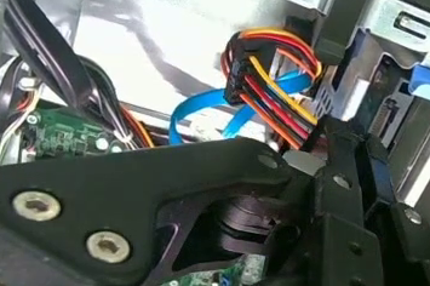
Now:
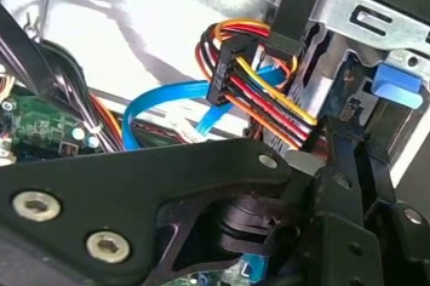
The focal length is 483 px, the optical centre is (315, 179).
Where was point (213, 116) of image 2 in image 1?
[237, 124]
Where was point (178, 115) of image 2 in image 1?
[205, 123]
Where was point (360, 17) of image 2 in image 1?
[403, 22]
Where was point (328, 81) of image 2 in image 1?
[365, 84]
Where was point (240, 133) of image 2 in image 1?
[263, 139]
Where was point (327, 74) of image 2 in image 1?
[363, 77]
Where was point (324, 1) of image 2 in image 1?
[369, 9]
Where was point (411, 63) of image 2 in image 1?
out of view
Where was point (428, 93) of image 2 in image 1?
out of view
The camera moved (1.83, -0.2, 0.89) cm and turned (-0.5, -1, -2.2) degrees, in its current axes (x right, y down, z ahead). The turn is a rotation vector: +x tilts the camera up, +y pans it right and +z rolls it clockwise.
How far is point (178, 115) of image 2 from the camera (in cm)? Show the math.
Match in image 1: (205, 123)
Lens distortion: small
With the camera's turn undone = (205, 123) rotated by (0.5, 1, 2.2) degrees = (216, 115)
Parallax in x = 216 - 178 = 38 px
Pixels from centre = 216 - 315 = -99 px
Depth = (focal length * move right - pixels from centre * move ahead) / parallax = (483 * 1.83 - (-99) * 0.89) / 38 = (883.89 - (-88.11)) / 38 = 972 / 38 = 25.6 cm
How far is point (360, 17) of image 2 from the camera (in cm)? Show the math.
Match in image 1: (403, 22)
Lens distortion: small
With the camera's turn undone = (403, 22) rotated by (0.5, 1, 2.2) degrees = (418, 20)
Parallax in x = 418 - 360 = 58 px
Pixels from centre = 418 - 315 = 103 px
Depth = (focal length * move right - pixels from centre * move ahead) / parallax = (483 * 1.83 - 103 * 0.89) / 58 = (883.89 - 91.67) / 58 = 792.22 / 58 = 13.7 cm
